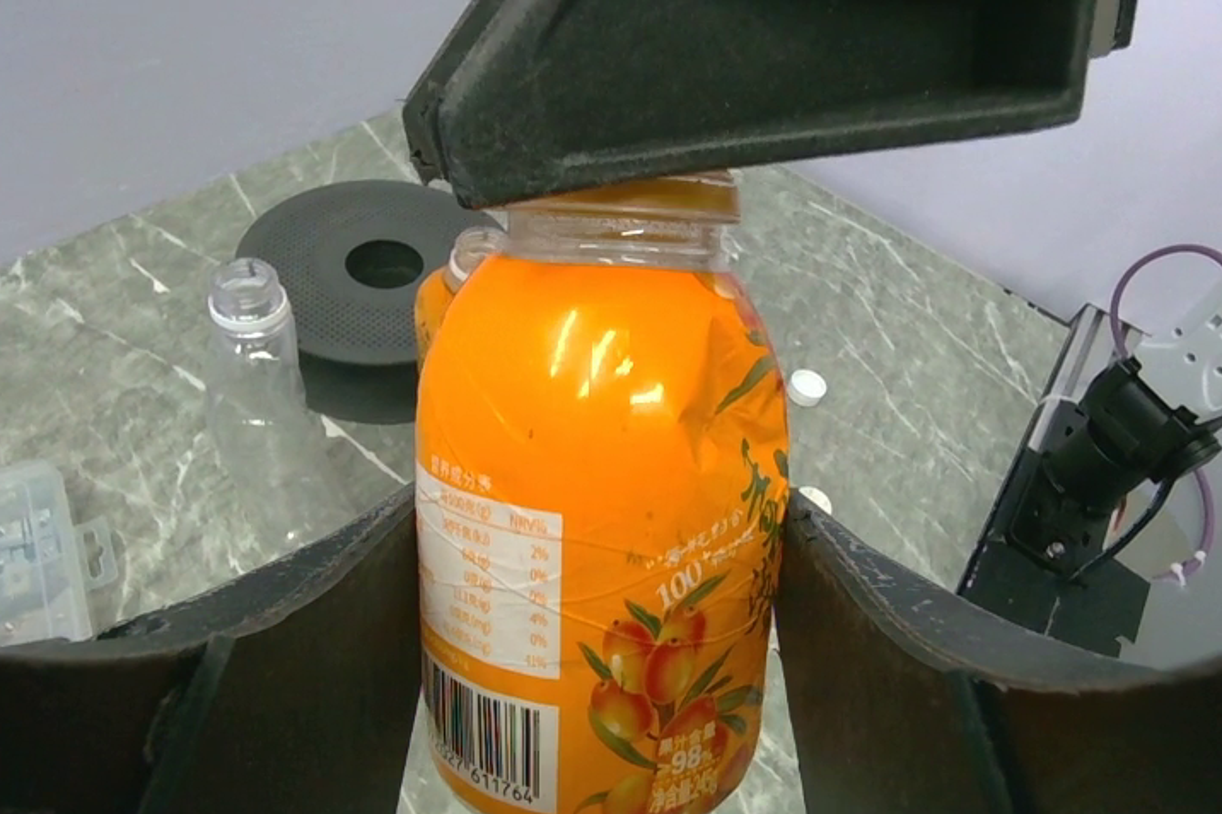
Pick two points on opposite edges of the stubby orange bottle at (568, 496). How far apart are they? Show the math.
Real span ≈ 5.6 cm
Edge pixels: (417, 496), (785, 496)
Apparent span = 785 - 417 = 368 px
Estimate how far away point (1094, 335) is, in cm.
78.3
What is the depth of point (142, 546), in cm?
43.8
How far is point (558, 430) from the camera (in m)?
0.10
